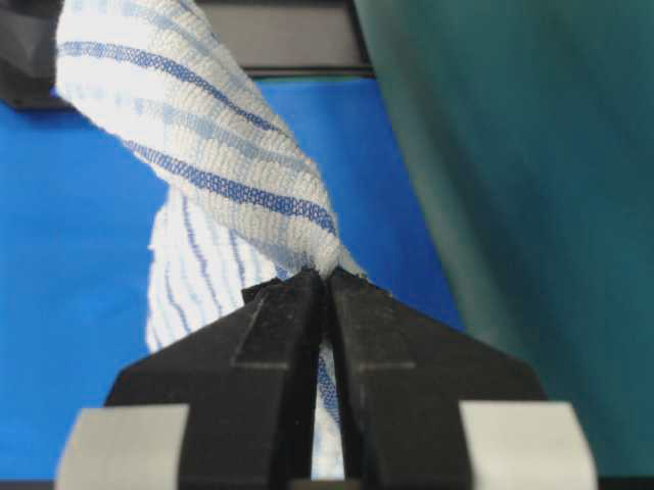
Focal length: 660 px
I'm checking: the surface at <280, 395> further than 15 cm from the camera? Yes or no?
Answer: No
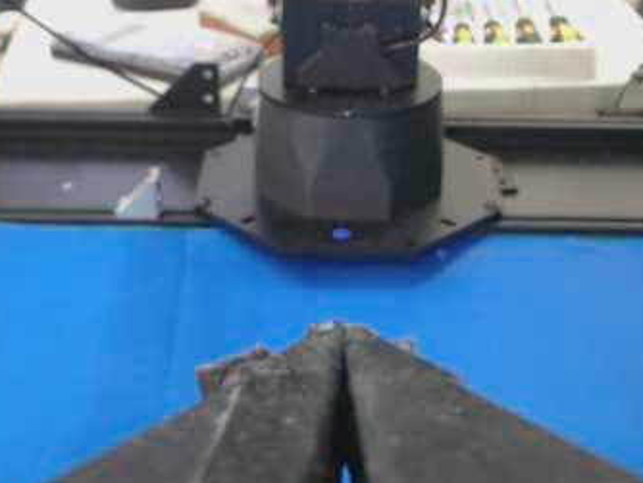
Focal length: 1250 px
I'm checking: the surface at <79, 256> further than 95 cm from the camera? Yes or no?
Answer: No
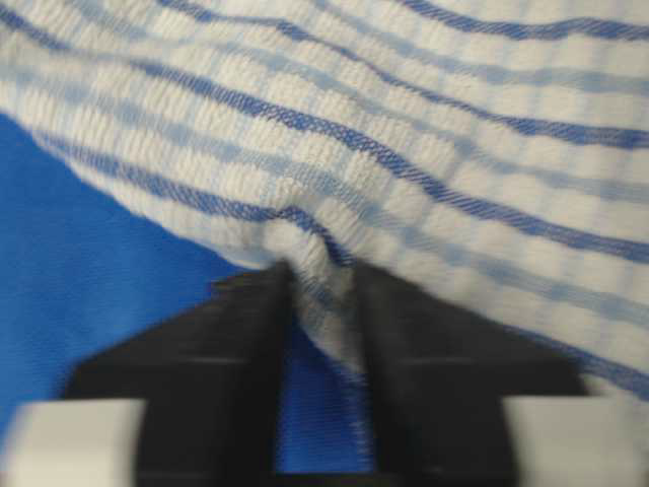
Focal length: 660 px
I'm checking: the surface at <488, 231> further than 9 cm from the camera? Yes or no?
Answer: Yes
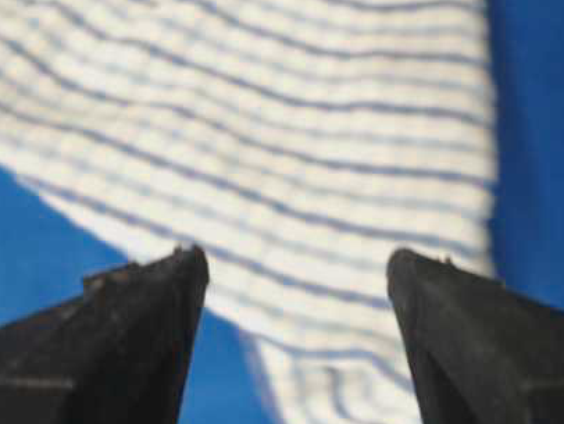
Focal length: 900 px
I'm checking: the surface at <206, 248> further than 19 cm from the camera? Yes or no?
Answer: Yes
